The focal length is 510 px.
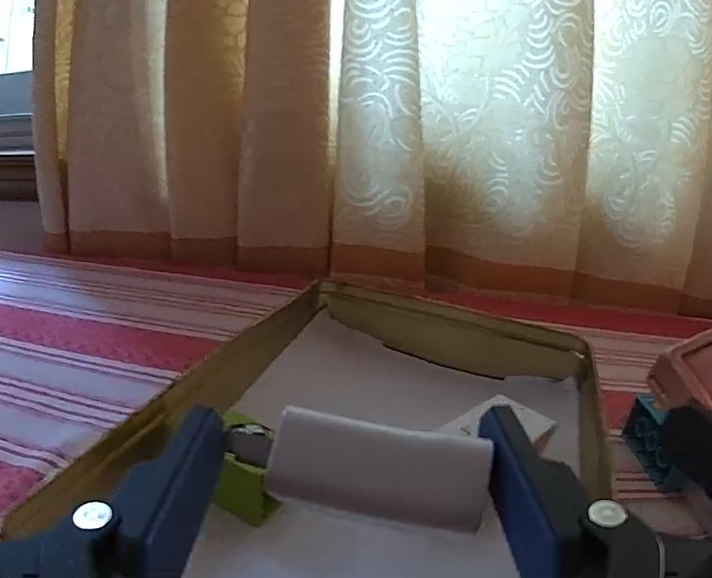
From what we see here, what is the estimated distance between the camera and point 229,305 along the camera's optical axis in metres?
0.42

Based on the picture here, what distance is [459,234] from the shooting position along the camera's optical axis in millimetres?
501

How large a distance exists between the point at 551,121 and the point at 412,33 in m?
0.15

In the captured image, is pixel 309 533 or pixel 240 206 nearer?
pixel 309 533

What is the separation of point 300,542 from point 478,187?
378 millimetres

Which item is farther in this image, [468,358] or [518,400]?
[468,358]

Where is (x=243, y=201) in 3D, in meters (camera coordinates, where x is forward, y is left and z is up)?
(0.466, 0.106, 0.082)

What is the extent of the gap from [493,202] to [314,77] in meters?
0.21

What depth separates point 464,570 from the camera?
0.19 meters

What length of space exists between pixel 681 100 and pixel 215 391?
0.49 metres

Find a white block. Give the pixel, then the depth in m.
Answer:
(382,469), 0.100 m

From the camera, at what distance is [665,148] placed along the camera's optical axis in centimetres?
43.2

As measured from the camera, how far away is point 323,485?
99 mm

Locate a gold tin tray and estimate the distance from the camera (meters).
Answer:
[166,407], 0.212 meters

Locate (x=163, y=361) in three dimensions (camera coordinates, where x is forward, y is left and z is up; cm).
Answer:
(32.8, 13.2, -5.0)

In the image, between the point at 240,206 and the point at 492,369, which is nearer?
the point at 492,369

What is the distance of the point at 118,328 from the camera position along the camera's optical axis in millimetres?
362

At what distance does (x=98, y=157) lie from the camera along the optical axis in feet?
1.48

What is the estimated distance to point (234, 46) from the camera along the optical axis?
412mm

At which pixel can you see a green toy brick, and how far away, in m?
(245, 486), 0.195 m
